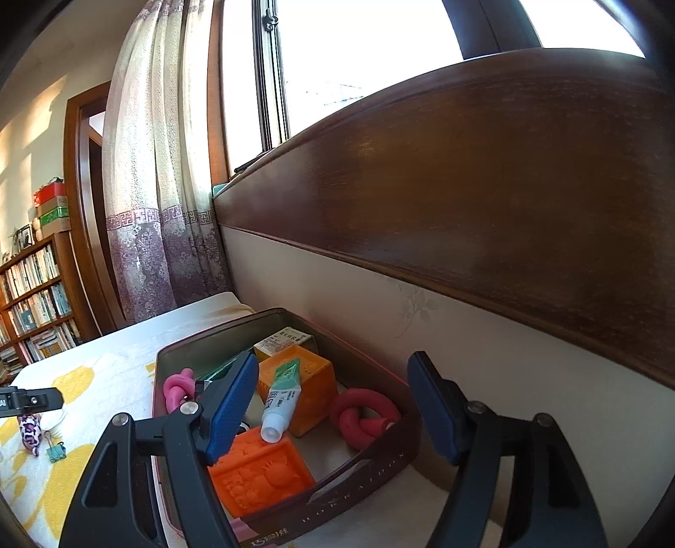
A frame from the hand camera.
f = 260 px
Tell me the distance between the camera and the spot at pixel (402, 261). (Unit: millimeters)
about 146 millimetres

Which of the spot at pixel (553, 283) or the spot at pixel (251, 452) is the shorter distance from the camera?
the spot at pixel (553, 283)

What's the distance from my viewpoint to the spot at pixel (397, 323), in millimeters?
about 182 millimetres

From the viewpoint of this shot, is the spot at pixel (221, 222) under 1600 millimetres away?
yes

